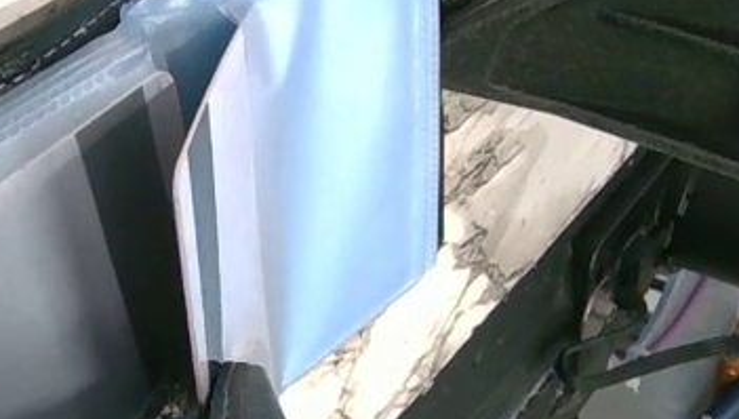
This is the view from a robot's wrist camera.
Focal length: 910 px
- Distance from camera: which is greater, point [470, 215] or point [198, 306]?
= point [470, 215]
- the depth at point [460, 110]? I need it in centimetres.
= 23.4
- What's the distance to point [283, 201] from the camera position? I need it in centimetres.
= 16.4
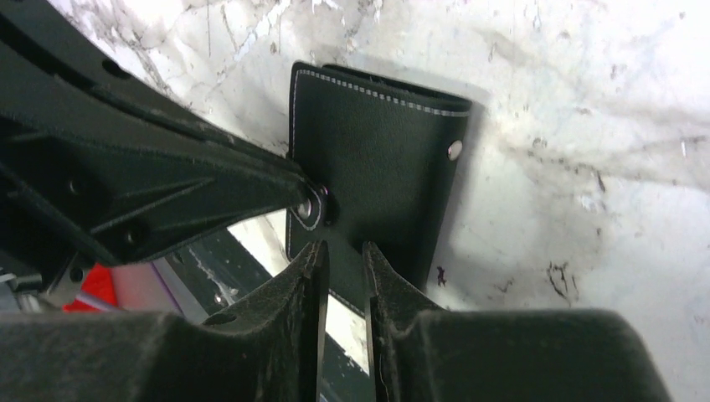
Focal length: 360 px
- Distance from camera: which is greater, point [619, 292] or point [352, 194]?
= point [352, 194]
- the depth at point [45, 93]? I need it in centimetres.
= 10.5
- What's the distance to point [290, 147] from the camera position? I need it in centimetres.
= 16.8
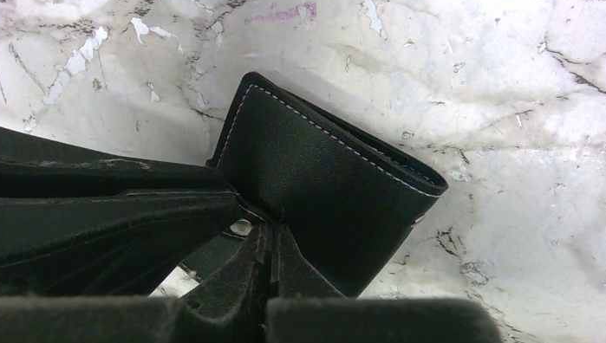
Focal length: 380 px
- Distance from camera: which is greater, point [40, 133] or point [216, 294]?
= point [40, 133]
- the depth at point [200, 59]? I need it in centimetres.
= 14.6
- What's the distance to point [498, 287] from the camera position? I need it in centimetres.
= 14.8
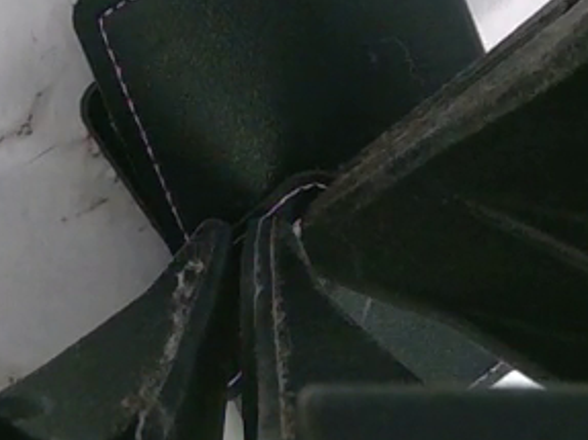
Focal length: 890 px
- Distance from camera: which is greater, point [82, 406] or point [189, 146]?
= point [189, 146]
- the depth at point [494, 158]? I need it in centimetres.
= 11.0
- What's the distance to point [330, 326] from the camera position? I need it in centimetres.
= 9.7
